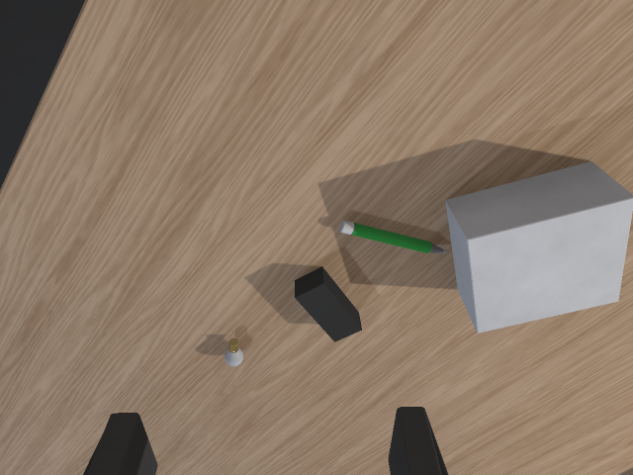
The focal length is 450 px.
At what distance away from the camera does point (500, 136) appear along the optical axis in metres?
0.39

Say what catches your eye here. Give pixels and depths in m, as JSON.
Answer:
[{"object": "bulb", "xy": [233, 353], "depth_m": 0.513}, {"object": "block", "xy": [327, 304], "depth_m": 0.462}, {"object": "box", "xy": [540, 245], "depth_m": 0.382}, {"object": "marker", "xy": [389, 237], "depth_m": 0.435}]

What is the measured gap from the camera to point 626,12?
33.7cm

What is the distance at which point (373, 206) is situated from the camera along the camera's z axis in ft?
1.40

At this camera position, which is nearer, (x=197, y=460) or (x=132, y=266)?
(x=132, y=266)

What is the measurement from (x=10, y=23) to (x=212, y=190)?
113.9 centimetres

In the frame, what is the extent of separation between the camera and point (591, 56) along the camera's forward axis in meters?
0.35

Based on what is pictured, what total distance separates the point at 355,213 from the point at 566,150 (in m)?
0.20

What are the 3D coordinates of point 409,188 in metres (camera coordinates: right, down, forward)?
(0.087, -0.046, 0.417)

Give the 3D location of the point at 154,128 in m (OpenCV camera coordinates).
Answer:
(-0.134, -0.090, 0.371)

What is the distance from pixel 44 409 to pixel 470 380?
559mm

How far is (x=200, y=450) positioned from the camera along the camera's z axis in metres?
0.66

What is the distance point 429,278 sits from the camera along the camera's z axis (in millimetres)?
484

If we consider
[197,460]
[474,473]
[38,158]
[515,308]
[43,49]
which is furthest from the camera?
[43,49]

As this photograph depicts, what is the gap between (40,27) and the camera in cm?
116.4

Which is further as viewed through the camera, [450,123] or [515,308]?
[515,308]

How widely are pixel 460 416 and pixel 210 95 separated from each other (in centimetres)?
54.9

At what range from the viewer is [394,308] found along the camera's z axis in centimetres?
50.8
